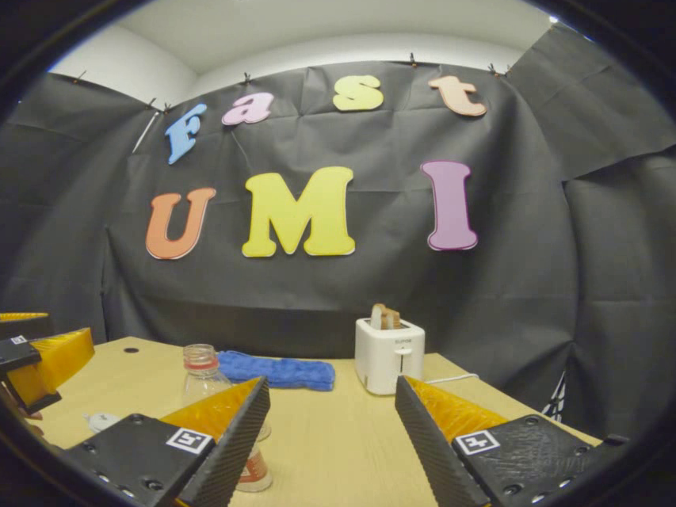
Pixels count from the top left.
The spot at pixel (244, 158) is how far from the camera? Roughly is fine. 90 centimeters
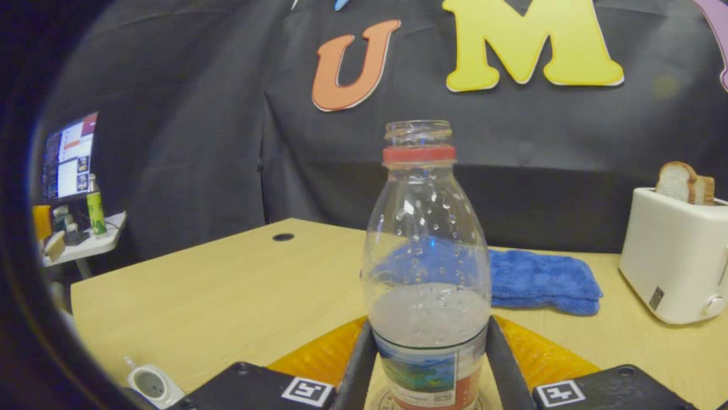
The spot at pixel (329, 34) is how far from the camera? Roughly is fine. 85 centimeters
